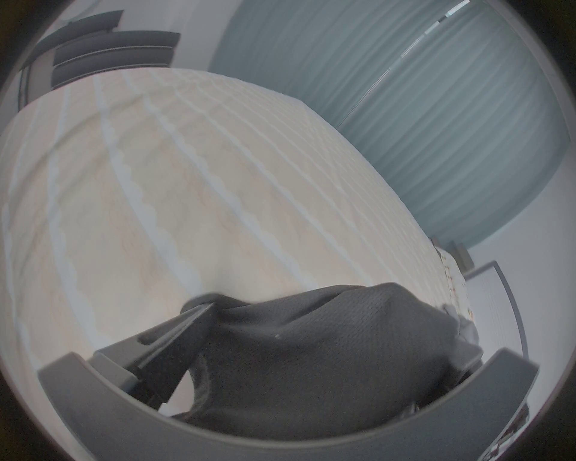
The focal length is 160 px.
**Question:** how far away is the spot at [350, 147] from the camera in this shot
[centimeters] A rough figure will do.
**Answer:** 78 cm.

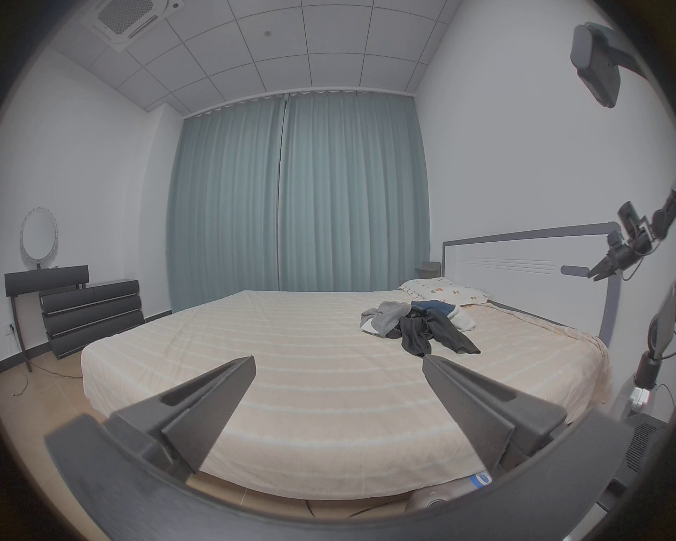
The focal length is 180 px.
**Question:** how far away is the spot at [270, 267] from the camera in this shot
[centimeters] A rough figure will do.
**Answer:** 191 cm.

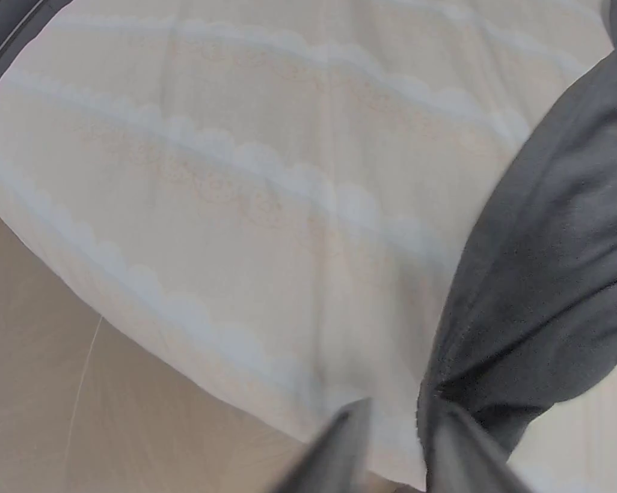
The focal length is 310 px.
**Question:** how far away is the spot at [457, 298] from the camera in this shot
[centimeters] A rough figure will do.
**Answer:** 11 cm.

